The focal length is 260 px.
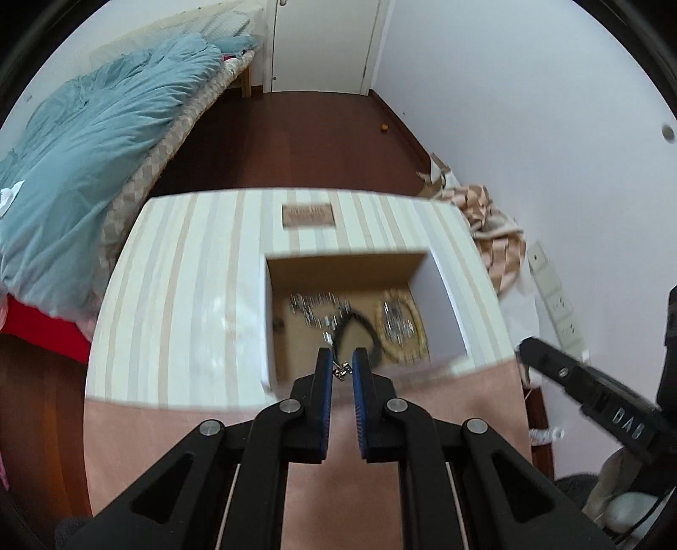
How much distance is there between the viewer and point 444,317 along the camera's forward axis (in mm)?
250

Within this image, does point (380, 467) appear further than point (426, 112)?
No

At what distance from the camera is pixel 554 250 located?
1.959ft

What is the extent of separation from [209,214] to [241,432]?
0.354m

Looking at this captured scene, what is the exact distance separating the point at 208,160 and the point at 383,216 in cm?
118.1

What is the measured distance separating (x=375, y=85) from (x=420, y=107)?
0.912 m

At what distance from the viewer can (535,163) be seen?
1.971 feet

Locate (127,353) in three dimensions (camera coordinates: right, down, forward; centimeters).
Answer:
(-25.2, 7.9, 22.3)

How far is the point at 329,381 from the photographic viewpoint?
9.8 cm

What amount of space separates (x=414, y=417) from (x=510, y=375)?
11.81 inches

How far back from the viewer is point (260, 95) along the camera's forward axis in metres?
1.670

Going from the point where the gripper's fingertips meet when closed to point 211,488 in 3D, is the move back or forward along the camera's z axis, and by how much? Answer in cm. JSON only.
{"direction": "back", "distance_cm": 8.4}

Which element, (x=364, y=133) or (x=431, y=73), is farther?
(x=364, y=133)

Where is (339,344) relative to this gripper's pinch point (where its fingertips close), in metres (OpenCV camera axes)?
(0.000, 0.026, 0.140)

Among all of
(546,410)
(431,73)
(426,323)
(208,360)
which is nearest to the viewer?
(208,360)

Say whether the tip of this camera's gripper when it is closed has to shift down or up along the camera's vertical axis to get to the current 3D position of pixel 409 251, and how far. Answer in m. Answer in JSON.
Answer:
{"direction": "up", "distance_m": 0.072}

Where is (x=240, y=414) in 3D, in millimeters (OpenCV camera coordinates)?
(-99, 126, 221)

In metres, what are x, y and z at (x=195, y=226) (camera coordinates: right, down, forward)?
(-0.210, -0.088, 0.329)

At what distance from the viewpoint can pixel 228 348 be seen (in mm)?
254

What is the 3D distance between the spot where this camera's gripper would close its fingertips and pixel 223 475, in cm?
8.5

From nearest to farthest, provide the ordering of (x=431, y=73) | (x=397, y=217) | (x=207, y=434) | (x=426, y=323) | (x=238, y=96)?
1. (x=207, y=434)
2. (x=426, y=323)
3. (x=397, y=217)
4. (x=431, y=73)
5. (x=238, y=96)

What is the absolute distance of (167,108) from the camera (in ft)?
1.391

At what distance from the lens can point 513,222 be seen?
70.5 centimetres

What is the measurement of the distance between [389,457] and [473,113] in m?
1.233

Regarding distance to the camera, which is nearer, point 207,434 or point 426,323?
point 207,434

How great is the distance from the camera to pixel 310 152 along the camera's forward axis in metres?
1.233

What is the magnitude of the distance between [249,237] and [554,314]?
0.853m
